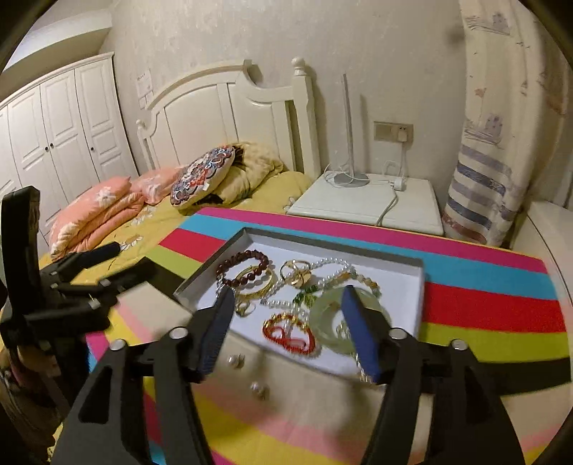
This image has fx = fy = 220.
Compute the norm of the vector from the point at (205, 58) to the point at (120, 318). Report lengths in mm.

1353 millimetres

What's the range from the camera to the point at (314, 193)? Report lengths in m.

0.846 metres

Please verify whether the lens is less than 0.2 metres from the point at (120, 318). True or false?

false

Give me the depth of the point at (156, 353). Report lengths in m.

0.061 metres

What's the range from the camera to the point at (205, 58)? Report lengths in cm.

90.8 centimetres

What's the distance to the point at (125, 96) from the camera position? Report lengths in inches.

52.8 inches

